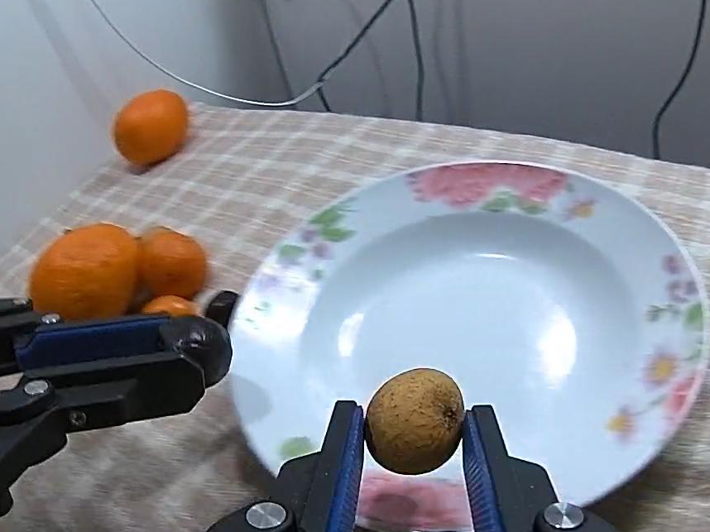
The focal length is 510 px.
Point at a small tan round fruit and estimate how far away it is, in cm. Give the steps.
Pixel: (414, 415)
Edges: (415, 369), (415, 474)
Size in pixels = 474 - 369 = 105 px
Physical size ≈ 2.7 cm
Depth = focal length · physical size / size in pixels = 510 · 2.7 / 105 = 13.1 cm
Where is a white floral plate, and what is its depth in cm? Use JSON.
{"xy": [525, 280], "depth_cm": 22.0}
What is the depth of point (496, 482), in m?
0.090
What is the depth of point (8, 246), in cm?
37.4
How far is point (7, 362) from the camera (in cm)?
13.8
